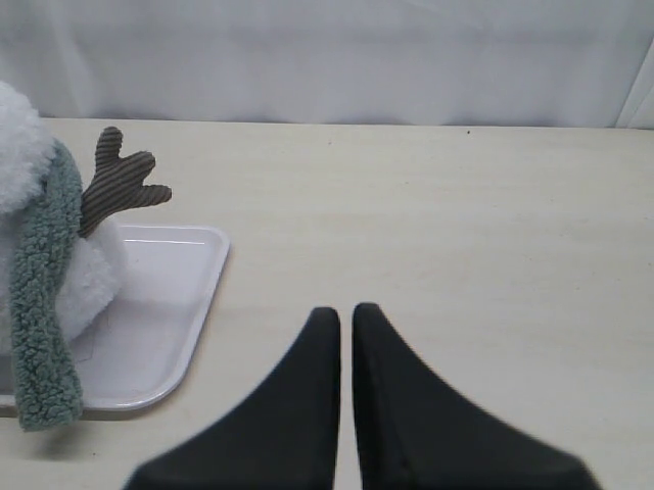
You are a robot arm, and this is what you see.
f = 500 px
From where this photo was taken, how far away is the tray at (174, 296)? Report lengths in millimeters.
411 mm
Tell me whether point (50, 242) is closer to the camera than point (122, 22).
yep
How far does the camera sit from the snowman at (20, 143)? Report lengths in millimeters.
269 mm
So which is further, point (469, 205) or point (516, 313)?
point (469, 205)
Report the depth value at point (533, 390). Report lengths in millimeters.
338 mm
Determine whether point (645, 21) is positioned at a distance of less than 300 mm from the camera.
nope
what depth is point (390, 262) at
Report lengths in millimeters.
452 mm
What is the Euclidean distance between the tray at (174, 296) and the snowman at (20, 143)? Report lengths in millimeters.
179 mm
